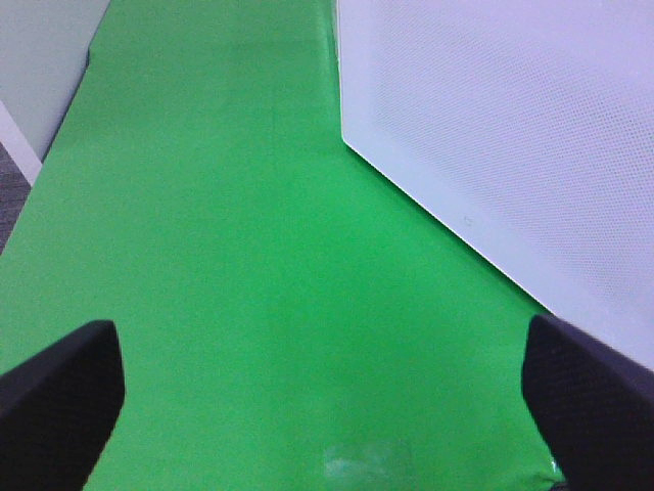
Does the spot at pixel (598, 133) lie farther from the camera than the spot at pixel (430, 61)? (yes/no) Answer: No
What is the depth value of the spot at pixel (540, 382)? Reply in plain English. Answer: The distance from the camera to the spot at pixel (540, 382) is 0.11 m.
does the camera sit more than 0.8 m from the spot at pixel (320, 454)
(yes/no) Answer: No
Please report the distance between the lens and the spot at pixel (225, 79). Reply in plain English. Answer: The z-distance from the camera to the spot at pixel (225, 79) is 0.69 m.
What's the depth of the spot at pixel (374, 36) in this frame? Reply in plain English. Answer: In this image, the depth of the spot at pixel (374, 36) is roughly 0.44 m.
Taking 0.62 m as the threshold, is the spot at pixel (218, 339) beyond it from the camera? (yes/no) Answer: No
